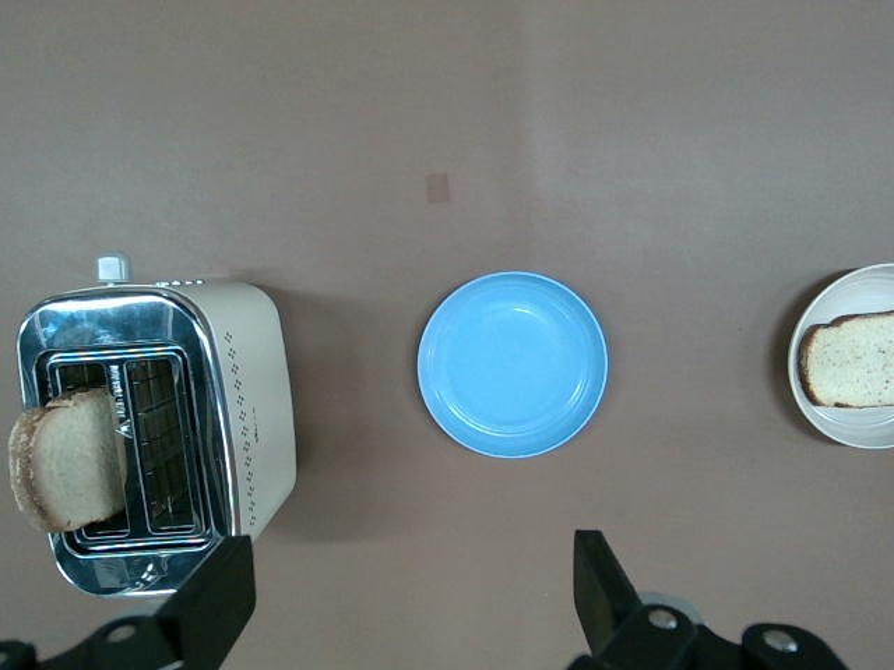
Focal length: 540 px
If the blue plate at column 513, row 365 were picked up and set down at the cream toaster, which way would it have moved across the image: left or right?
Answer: Left
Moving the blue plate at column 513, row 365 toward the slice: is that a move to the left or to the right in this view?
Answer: Right
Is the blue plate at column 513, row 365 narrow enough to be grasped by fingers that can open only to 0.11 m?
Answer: Nope
